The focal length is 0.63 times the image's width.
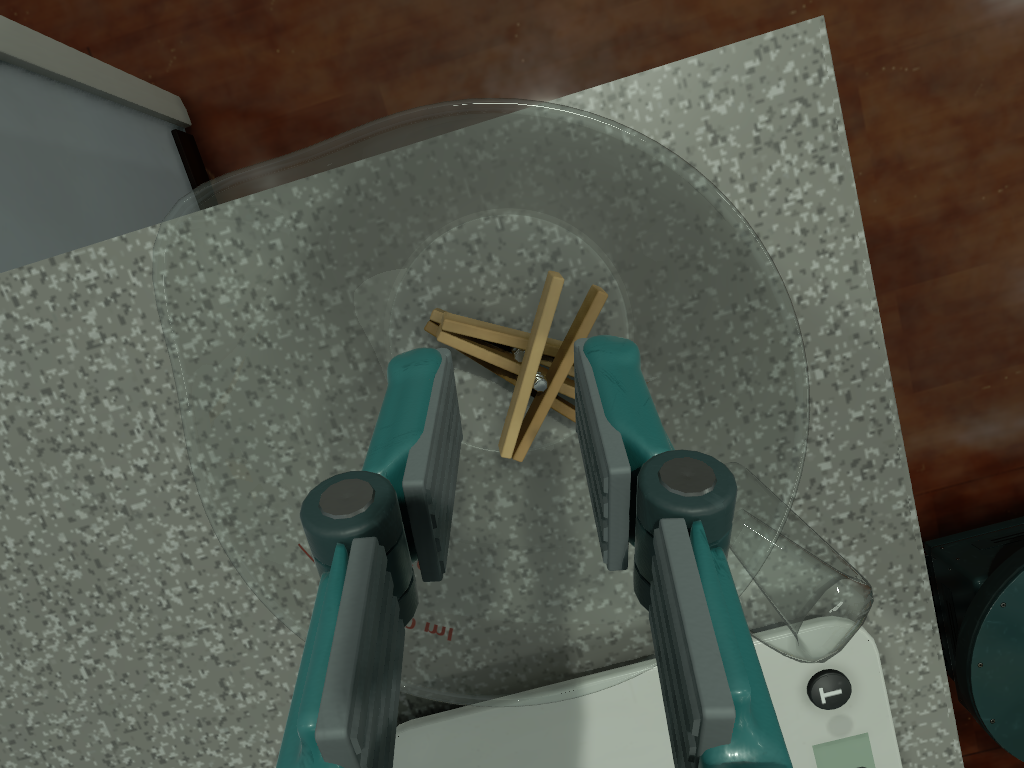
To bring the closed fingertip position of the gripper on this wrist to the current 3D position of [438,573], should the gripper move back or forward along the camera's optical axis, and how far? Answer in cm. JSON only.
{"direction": "back", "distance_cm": 1.9}

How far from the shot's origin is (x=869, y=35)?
3.542 ft

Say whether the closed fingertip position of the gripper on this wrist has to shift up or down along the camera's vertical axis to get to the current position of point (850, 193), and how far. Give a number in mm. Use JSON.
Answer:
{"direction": "up", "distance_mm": 83}

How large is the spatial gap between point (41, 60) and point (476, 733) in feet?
2.940

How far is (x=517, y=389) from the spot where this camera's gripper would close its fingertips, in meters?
0.109

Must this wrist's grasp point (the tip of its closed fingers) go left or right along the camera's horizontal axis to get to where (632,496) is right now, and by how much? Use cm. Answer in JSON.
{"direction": "right", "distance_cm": 2.0}

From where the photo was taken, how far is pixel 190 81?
1107 mm

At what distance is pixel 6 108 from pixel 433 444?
85.6 cm

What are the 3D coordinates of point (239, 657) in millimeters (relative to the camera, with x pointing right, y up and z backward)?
(-123, -124, -299)

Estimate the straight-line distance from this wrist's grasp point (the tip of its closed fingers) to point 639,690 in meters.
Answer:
0.194

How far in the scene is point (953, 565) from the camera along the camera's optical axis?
110.5 cm

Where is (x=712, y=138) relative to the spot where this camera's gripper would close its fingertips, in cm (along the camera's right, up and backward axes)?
(7.6, 10.3, -11.7)

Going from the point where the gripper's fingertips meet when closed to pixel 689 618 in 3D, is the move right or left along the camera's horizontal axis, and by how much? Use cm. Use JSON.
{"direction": "right", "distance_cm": 2.1}

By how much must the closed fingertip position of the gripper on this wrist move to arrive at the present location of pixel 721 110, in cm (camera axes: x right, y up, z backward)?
(7.8, 11.3, -11.5)

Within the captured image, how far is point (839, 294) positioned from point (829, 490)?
0.082m

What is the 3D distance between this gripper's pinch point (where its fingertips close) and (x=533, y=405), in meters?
0.115

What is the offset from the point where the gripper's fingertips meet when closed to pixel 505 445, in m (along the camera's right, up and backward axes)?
(-0.004, -0.014, -0.113)

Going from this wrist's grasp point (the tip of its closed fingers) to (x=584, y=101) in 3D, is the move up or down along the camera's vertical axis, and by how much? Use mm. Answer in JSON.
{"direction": "up", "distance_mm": 116}

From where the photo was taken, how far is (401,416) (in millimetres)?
120

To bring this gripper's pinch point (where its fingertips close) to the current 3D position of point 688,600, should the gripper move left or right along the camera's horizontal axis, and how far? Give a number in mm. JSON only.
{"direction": "right", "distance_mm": 21}
